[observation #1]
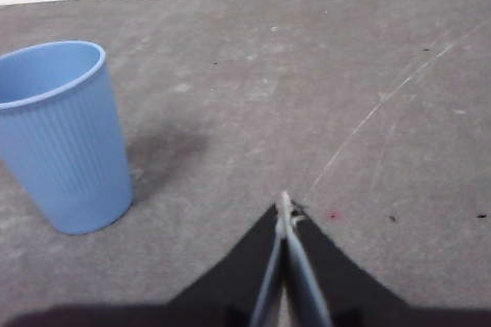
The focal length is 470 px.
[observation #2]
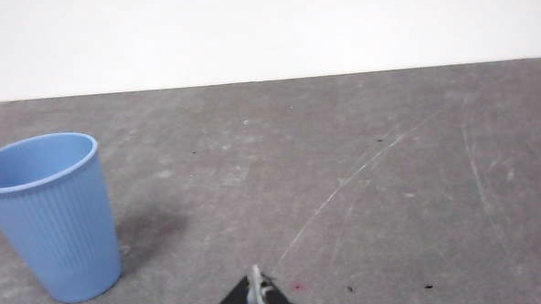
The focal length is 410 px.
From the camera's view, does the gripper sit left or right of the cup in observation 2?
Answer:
right
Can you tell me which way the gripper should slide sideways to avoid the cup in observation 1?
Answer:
right
